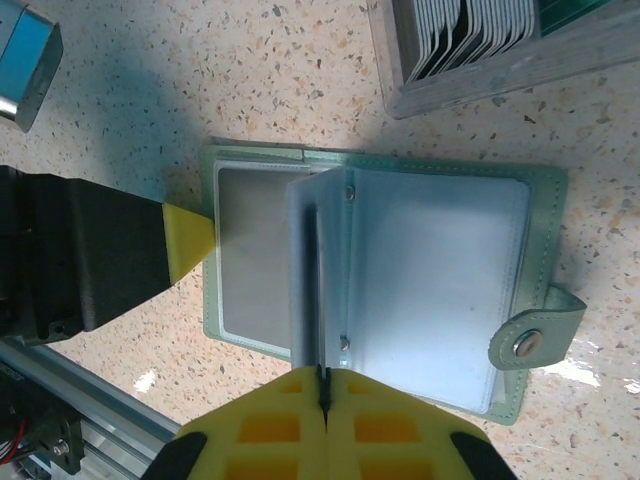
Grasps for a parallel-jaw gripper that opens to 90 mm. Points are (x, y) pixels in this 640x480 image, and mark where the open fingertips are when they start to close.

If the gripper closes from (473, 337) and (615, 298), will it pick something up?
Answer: Yes

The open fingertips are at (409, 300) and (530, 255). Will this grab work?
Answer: No

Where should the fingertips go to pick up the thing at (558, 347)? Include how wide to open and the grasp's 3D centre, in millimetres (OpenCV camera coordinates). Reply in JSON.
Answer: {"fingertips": [[468, 293], [613, 348]], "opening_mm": 48, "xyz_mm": [76, 27, 138]}

